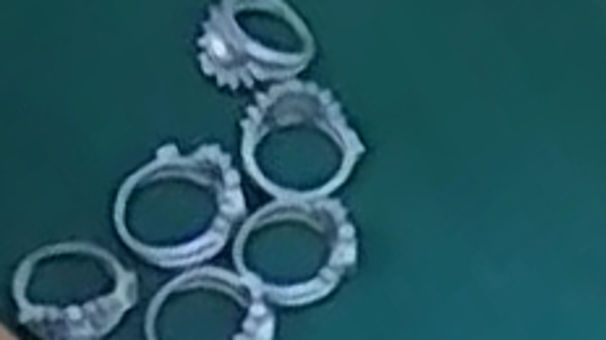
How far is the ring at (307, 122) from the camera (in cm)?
34.5
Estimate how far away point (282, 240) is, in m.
0.329
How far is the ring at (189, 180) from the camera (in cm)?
33.5
